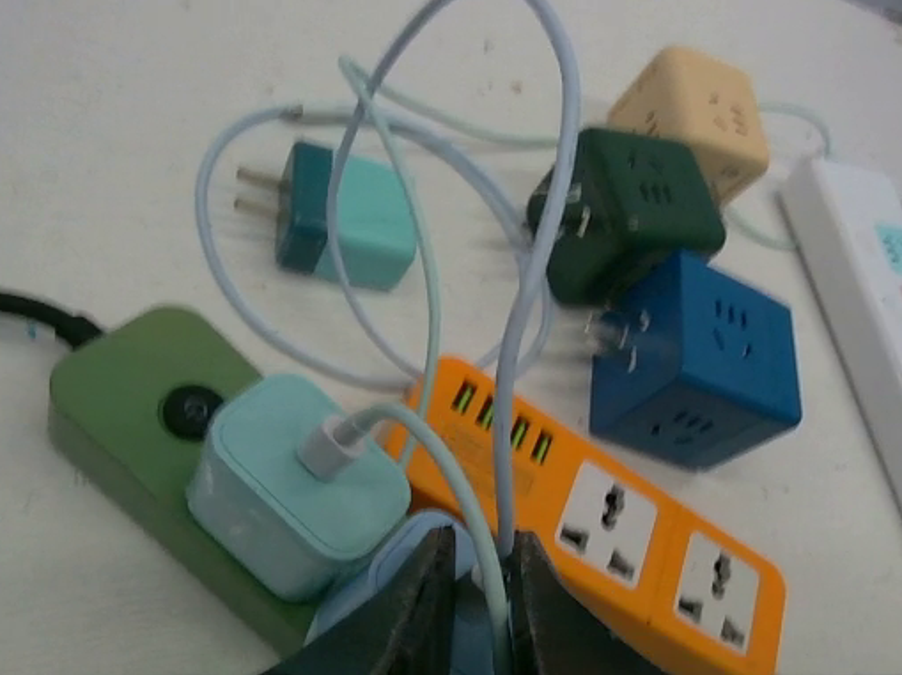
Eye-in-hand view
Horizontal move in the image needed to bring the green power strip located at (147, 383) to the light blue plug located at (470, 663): right.
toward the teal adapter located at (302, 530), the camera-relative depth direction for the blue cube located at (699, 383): closer
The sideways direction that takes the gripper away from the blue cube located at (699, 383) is left.
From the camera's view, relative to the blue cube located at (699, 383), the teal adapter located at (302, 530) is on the left.
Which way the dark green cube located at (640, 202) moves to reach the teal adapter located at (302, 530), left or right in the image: left.
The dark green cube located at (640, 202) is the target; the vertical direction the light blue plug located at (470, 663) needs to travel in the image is up.
